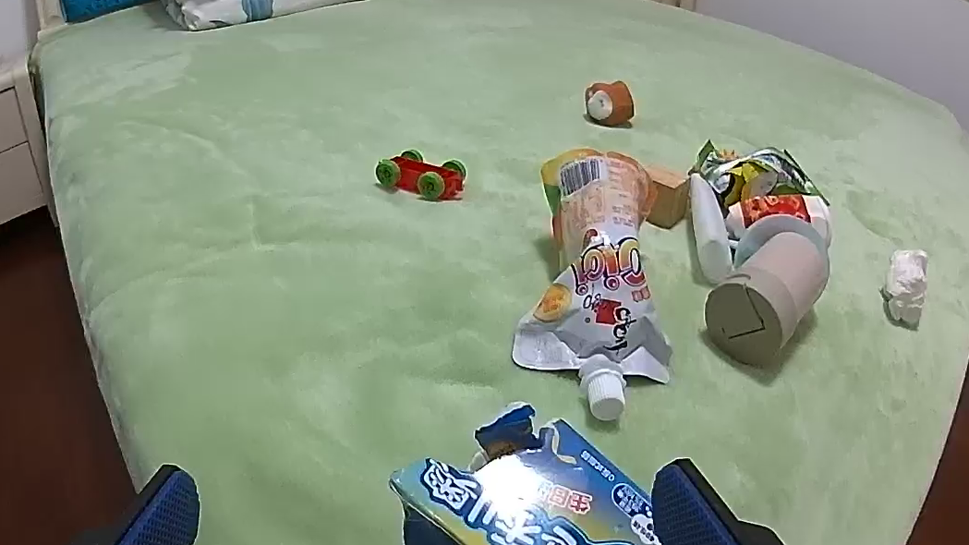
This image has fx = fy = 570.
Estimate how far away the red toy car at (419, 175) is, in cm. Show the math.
Real size ~ 6.9 cm
Edges: (376, 165), (464, 186)
Apparent size = sqrt((464 - 376)**2 + (186 - 165)**2) = 90 px
Depth = focal length * real size / apparent size = 570 * 6.9 / 90 = 43.7 cm
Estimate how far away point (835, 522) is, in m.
0.207
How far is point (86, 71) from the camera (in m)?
0.904
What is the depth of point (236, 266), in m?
0.341
